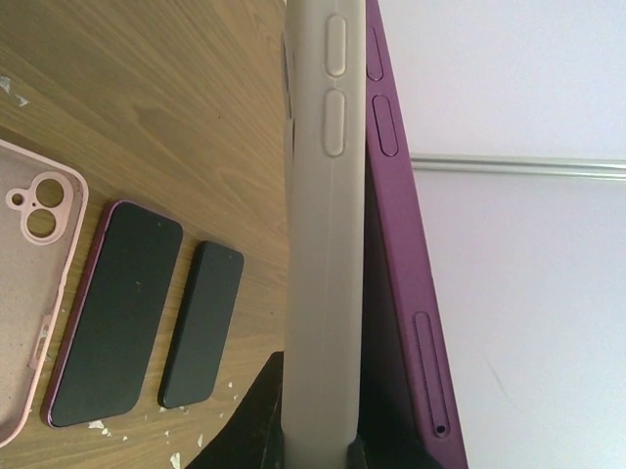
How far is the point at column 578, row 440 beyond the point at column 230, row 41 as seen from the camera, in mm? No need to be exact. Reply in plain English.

Close to 274 mm.

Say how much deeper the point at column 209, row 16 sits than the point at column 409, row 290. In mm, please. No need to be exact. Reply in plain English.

259 mm farther.

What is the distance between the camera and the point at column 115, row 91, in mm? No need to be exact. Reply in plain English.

About 248 mm from the camera.

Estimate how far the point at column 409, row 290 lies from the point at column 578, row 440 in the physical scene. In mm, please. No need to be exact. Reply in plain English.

Roughly 775 mm in a straight line.

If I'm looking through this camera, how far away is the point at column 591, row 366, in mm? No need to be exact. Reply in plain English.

645 mm.

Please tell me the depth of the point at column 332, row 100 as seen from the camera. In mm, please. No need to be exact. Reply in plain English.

About 64 mm.

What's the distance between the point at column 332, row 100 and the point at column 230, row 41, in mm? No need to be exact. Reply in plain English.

They're about 339 mm apart.

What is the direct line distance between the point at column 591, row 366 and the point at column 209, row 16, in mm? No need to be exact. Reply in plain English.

Just about 765 mm.

